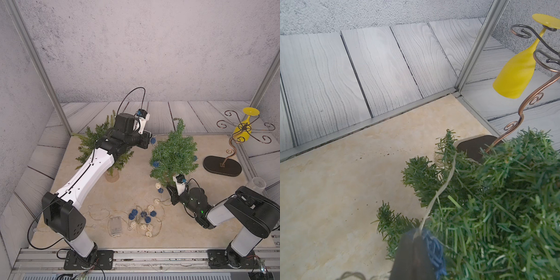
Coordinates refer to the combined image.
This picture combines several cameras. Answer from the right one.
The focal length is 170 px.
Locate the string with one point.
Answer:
(440, 192)

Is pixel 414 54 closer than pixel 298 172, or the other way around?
pixel 298 172

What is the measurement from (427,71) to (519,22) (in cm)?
32.0

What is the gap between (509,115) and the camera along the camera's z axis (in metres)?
0.682

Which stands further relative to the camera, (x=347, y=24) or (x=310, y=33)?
(x=347, y=24)

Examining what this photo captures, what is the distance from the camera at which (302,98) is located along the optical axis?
36.5cm

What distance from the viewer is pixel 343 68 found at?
0.393 meters

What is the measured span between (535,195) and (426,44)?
0.490m

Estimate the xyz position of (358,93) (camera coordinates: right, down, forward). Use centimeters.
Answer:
(-17.1, -11.9, 46.2)

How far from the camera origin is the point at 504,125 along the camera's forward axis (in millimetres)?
704

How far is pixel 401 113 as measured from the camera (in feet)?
1.959

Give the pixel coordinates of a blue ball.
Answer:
(434, 249)

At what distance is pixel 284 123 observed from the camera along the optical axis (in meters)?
0.368

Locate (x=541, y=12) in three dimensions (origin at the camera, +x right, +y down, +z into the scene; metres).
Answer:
(0.350, -0.349, 0.537)

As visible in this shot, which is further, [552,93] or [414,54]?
[552,93]

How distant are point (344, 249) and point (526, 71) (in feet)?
1.901

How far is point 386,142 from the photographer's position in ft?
1.664

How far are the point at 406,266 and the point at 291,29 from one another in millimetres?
393

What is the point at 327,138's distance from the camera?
1.514ft
